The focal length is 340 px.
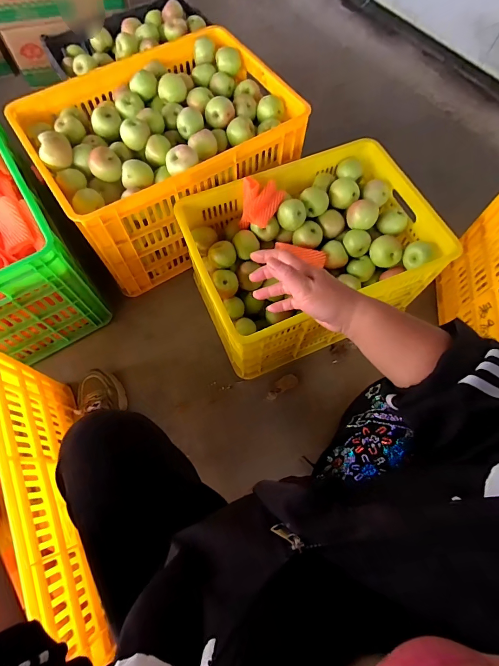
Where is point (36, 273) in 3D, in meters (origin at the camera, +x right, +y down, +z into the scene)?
(-0.420, -0.117, 0.671)

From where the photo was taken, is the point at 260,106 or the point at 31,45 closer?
the point at 260,106

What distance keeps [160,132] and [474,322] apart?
86.3cm

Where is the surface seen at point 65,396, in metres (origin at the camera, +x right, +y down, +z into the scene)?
(-0.450, 0.154, 0.831)

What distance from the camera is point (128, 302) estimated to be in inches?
38.65

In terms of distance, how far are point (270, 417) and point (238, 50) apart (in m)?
0.938

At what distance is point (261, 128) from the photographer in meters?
0.804

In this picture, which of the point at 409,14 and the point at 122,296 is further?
the point at 409,14

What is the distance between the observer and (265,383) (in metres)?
0.881

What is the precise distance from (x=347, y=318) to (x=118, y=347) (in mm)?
758

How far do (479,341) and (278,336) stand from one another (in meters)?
0.402

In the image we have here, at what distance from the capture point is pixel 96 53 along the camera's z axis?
1.009 m

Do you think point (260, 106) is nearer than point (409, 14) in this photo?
Yes

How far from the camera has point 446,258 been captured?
0.753 m

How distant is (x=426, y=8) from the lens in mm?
1185

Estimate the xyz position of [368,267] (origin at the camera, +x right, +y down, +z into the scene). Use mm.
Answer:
(286, -158, 818)

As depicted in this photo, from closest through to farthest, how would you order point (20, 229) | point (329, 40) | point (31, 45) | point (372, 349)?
point (372, 349), point (20, 229), point (31, 45), point (329, 40)

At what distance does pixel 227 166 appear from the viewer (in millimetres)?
770

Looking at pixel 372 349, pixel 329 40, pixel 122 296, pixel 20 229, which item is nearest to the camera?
pixel 372 349

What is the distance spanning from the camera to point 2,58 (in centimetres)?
121.3

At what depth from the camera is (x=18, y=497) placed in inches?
19.76

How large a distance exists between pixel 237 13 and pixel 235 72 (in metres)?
1.155

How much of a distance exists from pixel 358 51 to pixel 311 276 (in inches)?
59.72
